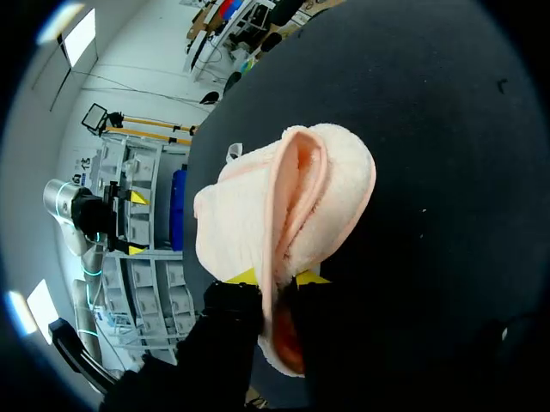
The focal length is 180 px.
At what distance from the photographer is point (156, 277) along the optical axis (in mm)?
1584

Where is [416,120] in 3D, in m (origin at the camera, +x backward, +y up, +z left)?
(-0.090, 0.059, -0.096)

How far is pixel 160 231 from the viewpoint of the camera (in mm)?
1832

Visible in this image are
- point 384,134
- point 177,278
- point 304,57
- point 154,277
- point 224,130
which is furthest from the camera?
point 177,278

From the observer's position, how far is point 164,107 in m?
1.697

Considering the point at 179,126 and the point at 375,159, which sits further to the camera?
the point at 179,126

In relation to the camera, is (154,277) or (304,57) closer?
(304,57)

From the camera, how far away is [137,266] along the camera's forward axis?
4.575 feet

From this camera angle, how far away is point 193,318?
181.8cm

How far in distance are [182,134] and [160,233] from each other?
124.3 centimetres

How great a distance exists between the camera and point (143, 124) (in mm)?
1538

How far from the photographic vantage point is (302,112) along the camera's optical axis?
18.2 cm

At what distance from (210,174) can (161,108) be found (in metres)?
2.124

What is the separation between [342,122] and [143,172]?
6.689 ft

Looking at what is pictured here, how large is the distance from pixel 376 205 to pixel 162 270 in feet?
7.204

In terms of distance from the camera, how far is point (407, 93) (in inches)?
3.58

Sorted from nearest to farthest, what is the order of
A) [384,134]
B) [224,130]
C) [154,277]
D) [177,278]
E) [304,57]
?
[384,134] < [304,57] < [224,130] < [154,277] < [177,278]

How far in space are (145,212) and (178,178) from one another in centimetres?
49.8

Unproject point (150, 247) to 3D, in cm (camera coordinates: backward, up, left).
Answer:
(-147.8, -44.4, 131.8)

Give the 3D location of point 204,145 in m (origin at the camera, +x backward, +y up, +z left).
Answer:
(-0.515, 0.186, 0.237)

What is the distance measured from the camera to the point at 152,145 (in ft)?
5.084

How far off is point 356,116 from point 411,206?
3.38 inches

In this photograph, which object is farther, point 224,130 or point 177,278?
point 177,278
